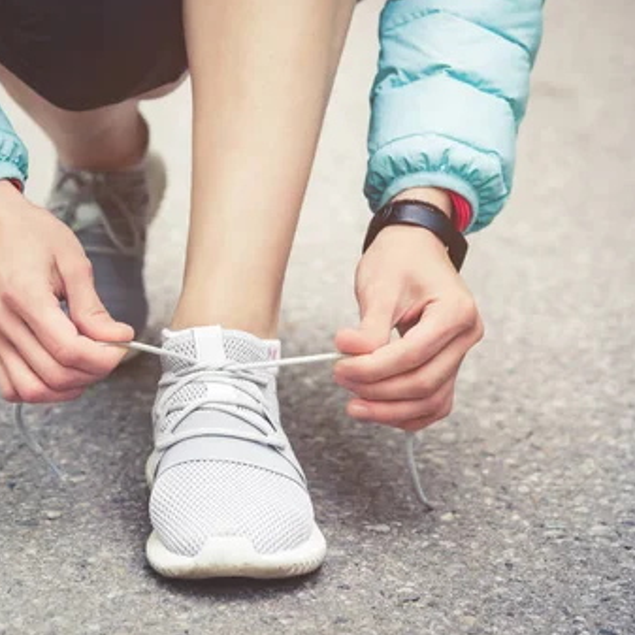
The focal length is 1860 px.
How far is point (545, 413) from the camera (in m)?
1.407
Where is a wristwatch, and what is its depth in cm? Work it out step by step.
Pixel: (419, 221)
Edge pixels: (374, 215), (466, 240)
Apparent size = √((466 − 374)² + (240 − 215)²) = 95 px
Real size ≈ 6.0 cm
Distance = focal length × real size ÷ apparent size = 1860 × 6.0 ÷ 95 = 117.5 cm
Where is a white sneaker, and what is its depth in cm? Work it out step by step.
Pixel: (225, 466)
Edge pixels: (202, 326), (244, 575)
Apparent size = √((244 − 202)² + (575 − 326)²) = 253 px
Real size ≈ 15.5 cm
Distance = focal length × real size ÷ apparent size = 1860 × 15.5 ÷ 253 = 114.0 cm
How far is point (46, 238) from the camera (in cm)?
114.5
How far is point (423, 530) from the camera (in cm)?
122.4
